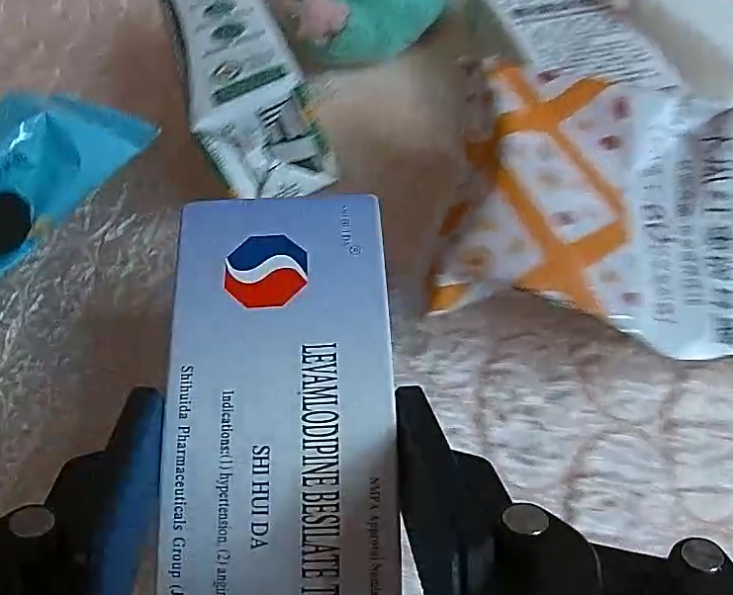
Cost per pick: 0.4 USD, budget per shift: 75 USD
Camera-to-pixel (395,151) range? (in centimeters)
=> about 21.3 centimeters
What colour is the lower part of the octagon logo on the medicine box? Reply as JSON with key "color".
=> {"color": "red"}
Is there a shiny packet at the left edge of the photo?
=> Yes, there is.
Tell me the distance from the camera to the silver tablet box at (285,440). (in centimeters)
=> about 10.6 centimeters
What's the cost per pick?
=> The cost per pick is 0.4 USD.
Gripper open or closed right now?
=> The gripper is open, with its jaws apart on either side of the medicine box.
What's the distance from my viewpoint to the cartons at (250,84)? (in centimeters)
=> about 16.6 centimeters
